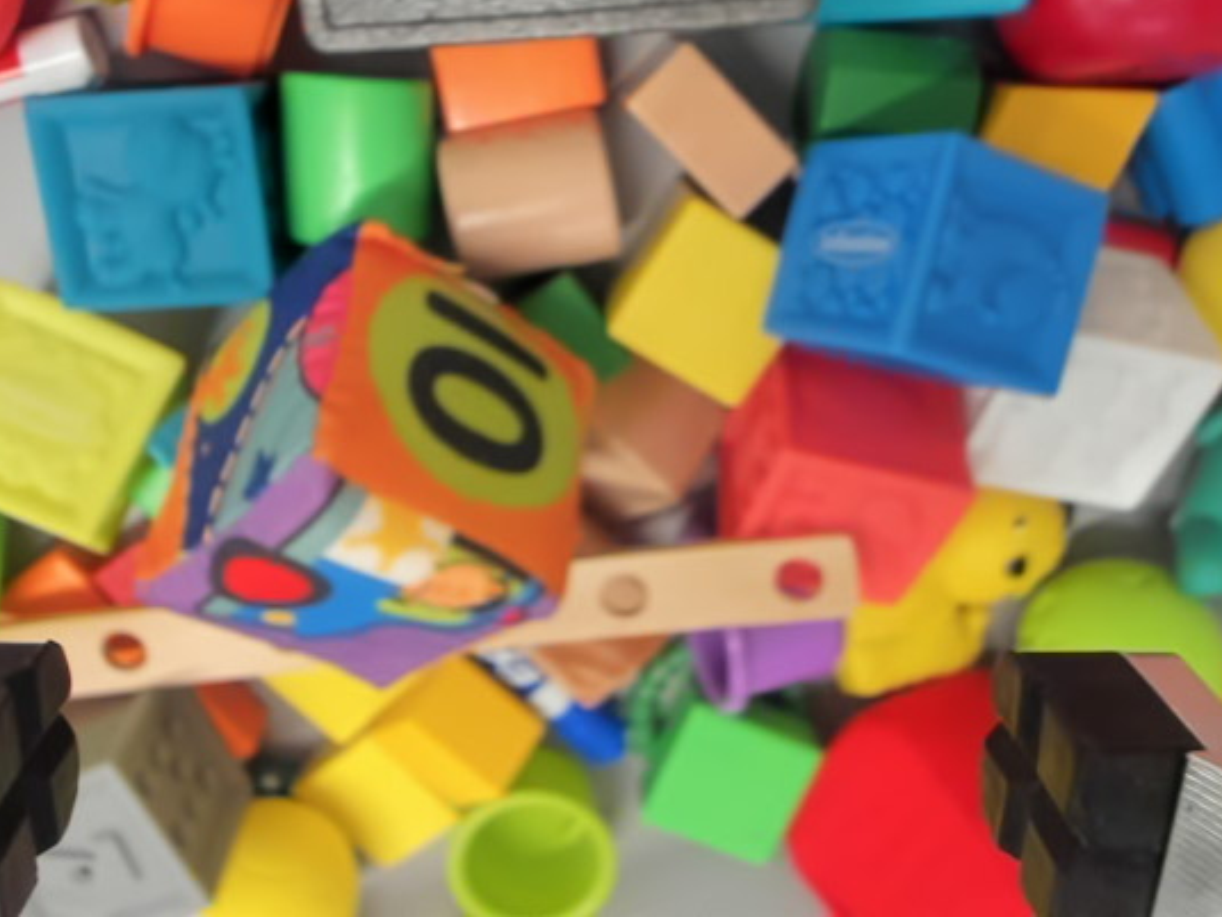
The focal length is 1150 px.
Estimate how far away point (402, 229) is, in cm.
31.9
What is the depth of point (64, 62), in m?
0.320
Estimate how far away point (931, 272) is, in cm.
27.4
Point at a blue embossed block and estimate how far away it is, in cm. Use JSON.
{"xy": [938, 254], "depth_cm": 27.4}
